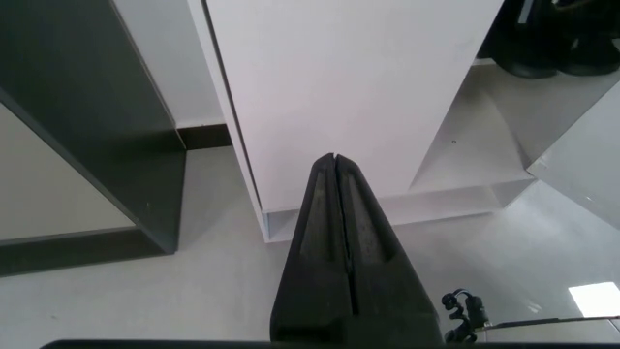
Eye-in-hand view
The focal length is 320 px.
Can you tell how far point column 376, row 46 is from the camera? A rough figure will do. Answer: The depth of point column 376, row 46 is 29 centimetres.
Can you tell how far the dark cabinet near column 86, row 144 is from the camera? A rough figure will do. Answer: The depth of the dark cabinet near column 86, row 144 is 37 centimetres.
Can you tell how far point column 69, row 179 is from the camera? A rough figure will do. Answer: The depth of point column 69, row 179 is 37 centimetres.
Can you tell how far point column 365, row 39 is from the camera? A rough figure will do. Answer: The depth of point column 365, row 39 is 28 centimetres.
